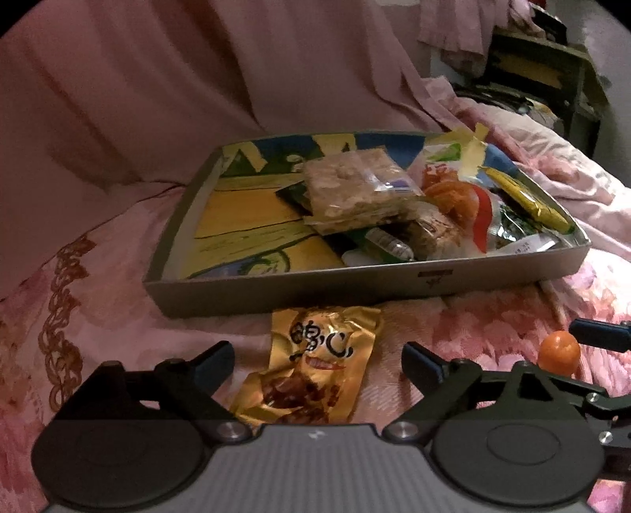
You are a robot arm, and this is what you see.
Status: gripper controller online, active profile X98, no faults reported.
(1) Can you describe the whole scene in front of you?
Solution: A shallow box holding several wrapped items rests on pink, flower-patterned bedding. A shiny gold packet lies in front of it, and a small round orange object sits to the right. My dark gripper parts are along the bottom edge, with a dark shelf or cabinet in the background.
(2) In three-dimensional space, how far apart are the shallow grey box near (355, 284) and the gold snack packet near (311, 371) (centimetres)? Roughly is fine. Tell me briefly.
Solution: They're about 6 cm apart.
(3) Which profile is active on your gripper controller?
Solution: Profile X98
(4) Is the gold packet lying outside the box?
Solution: Yes, the gold packet is lying on the bedding in front of the box.
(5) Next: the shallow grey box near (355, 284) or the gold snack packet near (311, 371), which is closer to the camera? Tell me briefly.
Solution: It looks like the gold snack packet is nearer.
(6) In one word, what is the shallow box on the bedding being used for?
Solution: Storage
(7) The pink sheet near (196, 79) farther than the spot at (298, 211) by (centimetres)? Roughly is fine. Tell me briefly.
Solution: My estimate is 5 cm.
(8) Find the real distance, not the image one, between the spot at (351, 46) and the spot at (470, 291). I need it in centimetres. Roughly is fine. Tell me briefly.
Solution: Roughly 44 cm.
